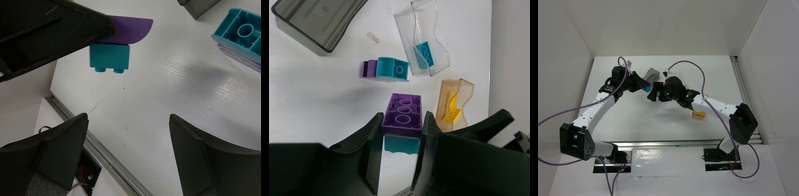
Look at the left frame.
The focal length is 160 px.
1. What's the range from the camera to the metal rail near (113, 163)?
Approx. 39.5 centimeters
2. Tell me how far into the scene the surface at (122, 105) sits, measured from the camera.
Approx. 38.1 centimeters
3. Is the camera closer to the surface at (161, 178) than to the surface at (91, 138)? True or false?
True
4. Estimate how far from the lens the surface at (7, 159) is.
Approx. 5.6 centimeters
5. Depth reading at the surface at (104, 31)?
Approx. 11.2 centimeters
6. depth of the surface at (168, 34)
Approx. 31.4 centimeters
